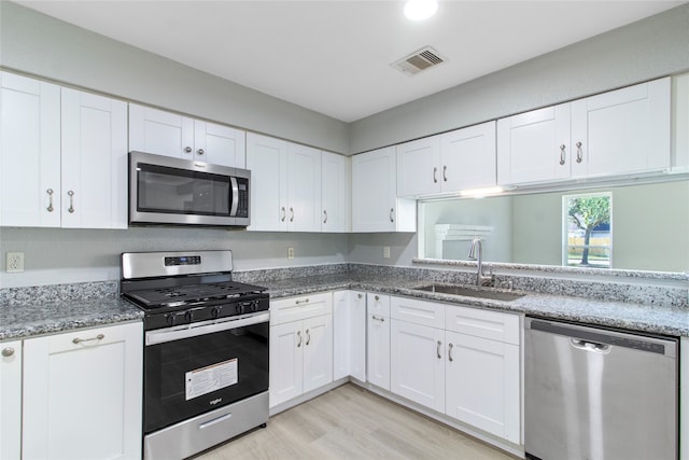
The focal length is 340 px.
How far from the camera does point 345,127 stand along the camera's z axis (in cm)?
351

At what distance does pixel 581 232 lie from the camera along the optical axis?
247cm

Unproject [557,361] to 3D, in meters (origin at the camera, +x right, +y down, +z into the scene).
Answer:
(1.15, 0.71, 1.82)

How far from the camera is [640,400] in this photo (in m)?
1.58

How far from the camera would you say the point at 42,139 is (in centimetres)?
182

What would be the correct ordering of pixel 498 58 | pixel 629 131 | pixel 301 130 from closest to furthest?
pixel 629 131 → pixel 498 58 → pixel 301 130

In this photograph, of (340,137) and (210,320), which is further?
(340,137)

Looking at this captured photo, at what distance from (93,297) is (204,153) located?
1173 mm

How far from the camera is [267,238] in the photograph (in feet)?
10.2

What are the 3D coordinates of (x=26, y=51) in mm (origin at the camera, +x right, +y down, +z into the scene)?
(-1692, -951, 1790)

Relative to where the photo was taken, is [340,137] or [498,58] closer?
[498,58]

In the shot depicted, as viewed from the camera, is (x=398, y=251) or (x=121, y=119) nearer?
(x=121, y=119)

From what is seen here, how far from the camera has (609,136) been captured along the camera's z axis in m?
1.96

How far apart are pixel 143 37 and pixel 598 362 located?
3.11m

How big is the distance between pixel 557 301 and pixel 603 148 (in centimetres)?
95

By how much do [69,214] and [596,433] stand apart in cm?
304

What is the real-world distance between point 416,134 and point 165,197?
202 centimetres

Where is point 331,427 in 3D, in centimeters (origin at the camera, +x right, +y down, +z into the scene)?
(-9, 136, 233)

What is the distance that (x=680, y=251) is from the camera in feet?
6.59

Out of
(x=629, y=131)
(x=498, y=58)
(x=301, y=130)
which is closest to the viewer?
(x=629, y=131)

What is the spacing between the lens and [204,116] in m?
2.44

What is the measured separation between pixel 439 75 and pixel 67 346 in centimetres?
278

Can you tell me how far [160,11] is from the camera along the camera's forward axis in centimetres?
180
